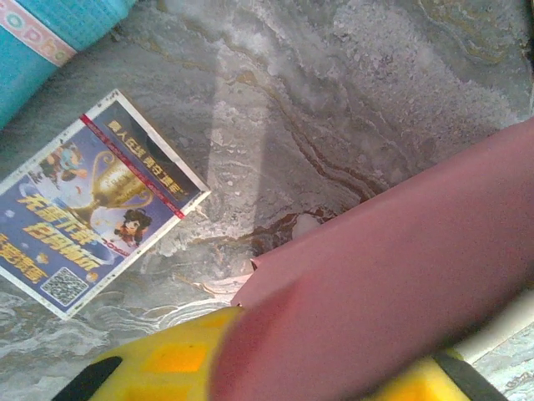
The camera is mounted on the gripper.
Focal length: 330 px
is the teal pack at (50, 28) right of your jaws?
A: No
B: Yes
A
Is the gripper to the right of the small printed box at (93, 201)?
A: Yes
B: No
A
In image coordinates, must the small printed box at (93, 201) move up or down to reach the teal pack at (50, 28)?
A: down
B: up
B
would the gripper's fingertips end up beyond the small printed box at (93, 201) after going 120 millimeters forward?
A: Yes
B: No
A
